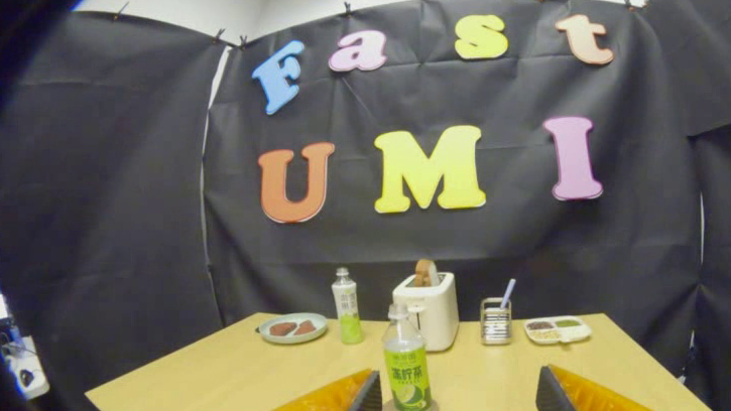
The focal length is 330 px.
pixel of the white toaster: (x=425, y=307)
